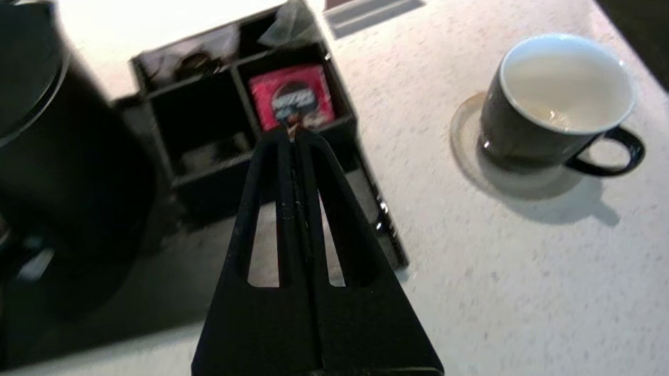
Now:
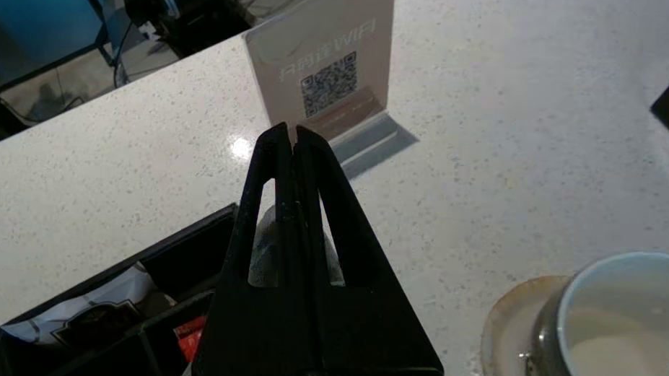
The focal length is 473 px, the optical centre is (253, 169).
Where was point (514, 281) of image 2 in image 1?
[479, 93]
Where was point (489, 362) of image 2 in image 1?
[455, 136]
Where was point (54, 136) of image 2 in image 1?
out of view
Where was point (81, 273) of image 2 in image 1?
hidden
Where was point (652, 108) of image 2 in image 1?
out of view
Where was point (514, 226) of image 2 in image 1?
[485, 62]
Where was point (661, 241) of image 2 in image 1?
hidden
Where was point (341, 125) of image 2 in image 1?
out of view
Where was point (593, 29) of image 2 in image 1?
out of view
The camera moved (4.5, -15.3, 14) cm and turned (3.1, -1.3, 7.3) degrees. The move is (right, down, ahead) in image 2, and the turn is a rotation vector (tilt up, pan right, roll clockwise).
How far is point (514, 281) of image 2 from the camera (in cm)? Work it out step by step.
Match in image 1: (479, 93)
Lens distortion: small
With the camera's turn undone = (479, 93) rotated by (-3.1, 1.3, -7.3) degrees = (480, 90)
Disparity in y = 90 − 281 = -191 px
Pixels from centre = 90 − 169 = -79 px
Depth = (focal length × move down − pixels from centre × move ahead) / disparity = (473 × (-15.3) − (-79) × 14) / (-191) = (-7236.9 − (-1106)) / (-191) = -6130.9 / (-191) = 32.1 cm
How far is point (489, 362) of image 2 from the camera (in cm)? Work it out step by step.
Match in image 1: (455, 136)
Lens distortion: small
With the camera's turn undone = (455, 136) rotated by (-3.1, 1.3, -7.3) degrees = (463, 135)
Disparity in y = 135 − 362 = -227 px
Pixels from centre = 135 − 169 = -34 px
Depth = (focal length × move down − pixels from centre × move ahead) / disparity = (473 × (-15.3) − (-34) × 14) / (-227) = (-7236.9 − (-476)) / (-227) = -6760.9 / (-227) = 29.8 cm
